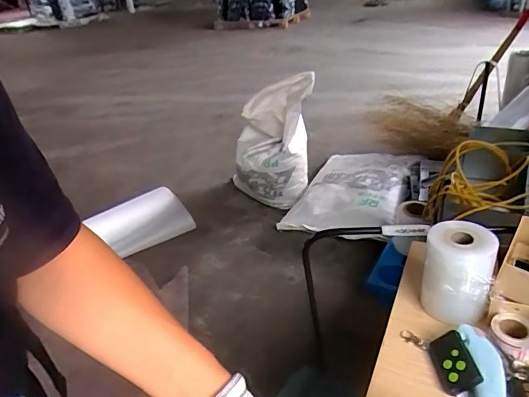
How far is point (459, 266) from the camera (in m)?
0.478
